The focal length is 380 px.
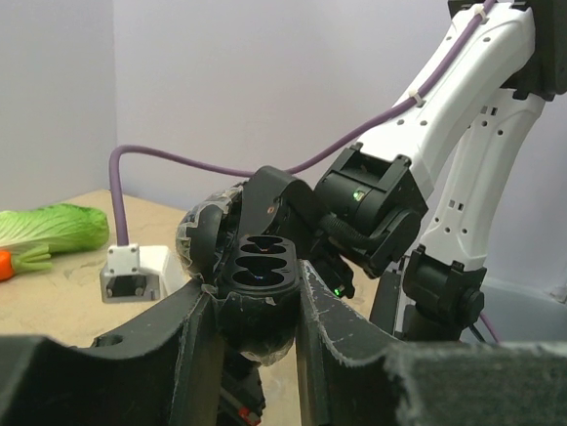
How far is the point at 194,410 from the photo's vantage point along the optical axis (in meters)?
0.082

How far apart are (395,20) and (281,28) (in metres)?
0.215

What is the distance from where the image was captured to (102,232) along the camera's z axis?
25.37 inches

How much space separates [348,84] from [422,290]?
16.98 inches

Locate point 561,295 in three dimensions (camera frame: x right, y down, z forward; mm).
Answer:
(503, 149, 683)

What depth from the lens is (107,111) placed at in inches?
35.69

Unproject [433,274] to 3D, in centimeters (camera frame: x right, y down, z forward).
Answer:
(17.5, 7.1, 44.2)

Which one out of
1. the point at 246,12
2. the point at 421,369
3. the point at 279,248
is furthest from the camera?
the point at 246,12

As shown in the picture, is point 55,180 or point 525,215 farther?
point 55,180

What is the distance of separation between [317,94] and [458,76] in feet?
1.514

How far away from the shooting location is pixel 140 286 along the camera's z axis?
25.7cm

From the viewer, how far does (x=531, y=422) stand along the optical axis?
0.030 m

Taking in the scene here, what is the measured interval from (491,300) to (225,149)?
0.605 m

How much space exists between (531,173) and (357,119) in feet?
1.047

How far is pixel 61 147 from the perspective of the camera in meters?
0.807

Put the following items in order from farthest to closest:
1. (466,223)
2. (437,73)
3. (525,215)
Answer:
(525,215), (466,223), (437,73)

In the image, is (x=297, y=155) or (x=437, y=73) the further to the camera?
(x=297, y=155)

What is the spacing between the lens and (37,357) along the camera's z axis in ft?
0.112

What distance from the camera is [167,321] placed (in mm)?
85

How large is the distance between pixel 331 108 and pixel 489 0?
0.421m

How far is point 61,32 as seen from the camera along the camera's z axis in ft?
2.442

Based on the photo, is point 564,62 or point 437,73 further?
point 564,62

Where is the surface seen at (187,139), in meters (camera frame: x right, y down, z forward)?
(-0.222, -0.171, 0.880)
